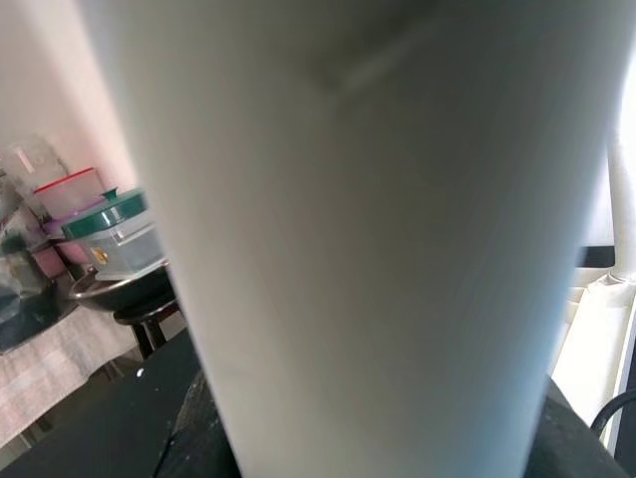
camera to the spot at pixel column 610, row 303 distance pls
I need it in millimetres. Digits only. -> 535
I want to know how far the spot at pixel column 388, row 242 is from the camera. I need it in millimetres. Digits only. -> 45
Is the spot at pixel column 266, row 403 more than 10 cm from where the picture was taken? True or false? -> false
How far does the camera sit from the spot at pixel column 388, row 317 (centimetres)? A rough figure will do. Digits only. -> 5
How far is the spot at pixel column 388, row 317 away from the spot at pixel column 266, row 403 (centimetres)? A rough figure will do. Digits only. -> 2
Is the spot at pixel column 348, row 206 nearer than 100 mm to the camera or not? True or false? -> true
